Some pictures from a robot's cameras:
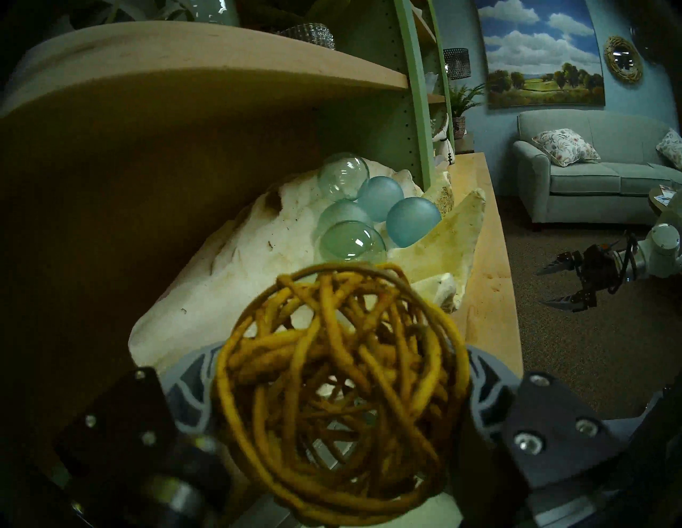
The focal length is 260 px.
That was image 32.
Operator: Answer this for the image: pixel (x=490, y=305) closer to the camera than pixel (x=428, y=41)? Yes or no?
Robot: yes
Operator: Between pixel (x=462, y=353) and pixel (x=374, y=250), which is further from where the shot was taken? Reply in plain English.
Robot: pixel (x=374, y=250)
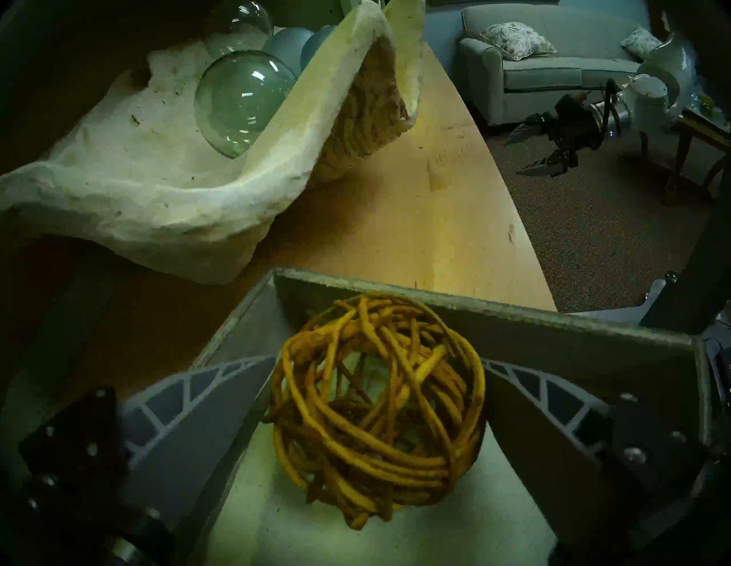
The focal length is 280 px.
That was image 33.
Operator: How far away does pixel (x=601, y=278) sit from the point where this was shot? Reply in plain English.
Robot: 98.9cm or so.
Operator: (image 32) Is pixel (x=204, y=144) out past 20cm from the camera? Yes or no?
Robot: yes
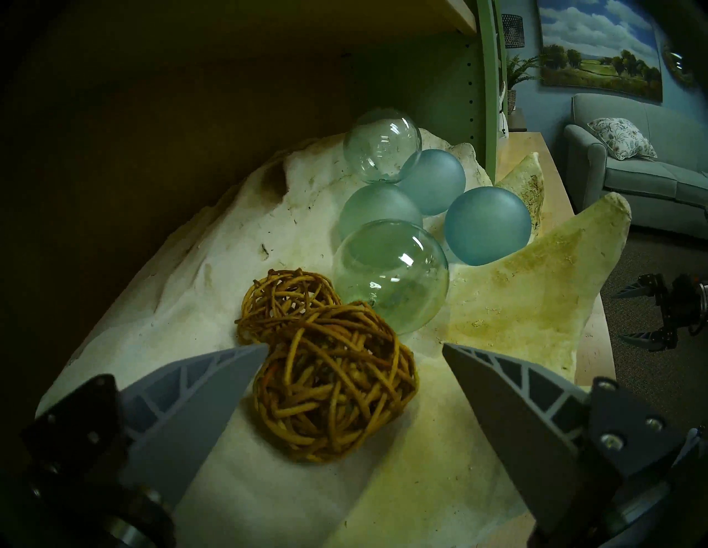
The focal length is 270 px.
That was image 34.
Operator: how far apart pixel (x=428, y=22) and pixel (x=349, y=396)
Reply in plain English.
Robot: About 42.8cm, straight-line.
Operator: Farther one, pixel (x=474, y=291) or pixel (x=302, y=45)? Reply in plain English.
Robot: Pixel (x=302, y=45), it's more distant.
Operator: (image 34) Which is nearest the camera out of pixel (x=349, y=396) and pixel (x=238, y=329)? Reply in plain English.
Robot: Pixel (x=349, y=396) sits closer.
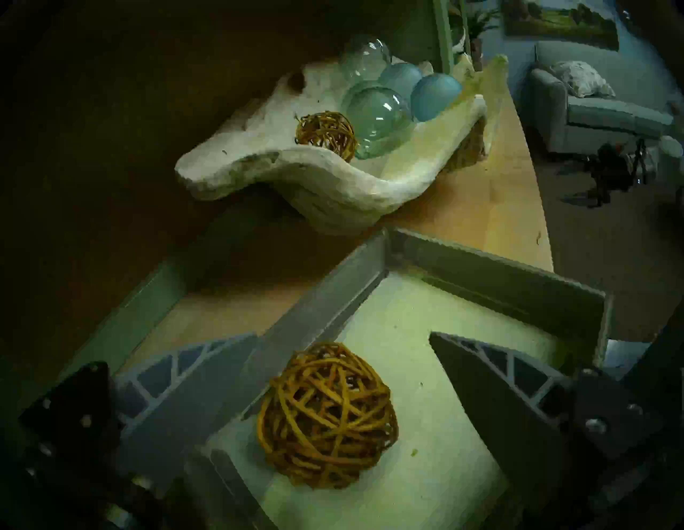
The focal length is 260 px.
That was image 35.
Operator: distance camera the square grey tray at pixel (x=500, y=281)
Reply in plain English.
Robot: 20.9cm from the camera.
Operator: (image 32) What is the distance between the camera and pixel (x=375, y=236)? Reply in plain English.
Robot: The camera is 36.3cm from pixel (x=375, y=236).
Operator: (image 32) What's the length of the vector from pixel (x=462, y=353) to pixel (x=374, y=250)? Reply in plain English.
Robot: The distance is about 28.3cm.
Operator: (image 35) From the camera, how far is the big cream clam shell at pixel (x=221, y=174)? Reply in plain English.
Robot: That's 18.7cm.
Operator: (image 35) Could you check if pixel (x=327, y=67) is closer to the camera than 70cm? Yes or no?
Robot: yes
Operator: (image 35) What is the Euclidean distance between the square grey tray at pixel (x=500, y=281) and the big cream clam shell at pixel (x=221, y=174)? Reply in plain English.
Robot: Straight line: 23.9cm.
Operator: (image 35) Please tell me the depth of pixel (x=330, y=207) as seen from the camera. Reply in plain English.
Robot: It's about 25.2cm away.
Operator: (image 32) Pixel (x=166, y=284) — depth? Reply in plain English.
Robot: Approximately 36.5cm.
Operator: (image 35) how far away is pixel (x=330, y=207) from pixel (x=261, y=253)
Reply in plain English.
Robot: Somewhere around 17.5cm.
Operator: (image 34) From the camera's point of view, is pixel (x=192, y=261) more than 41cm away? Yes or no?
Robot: no
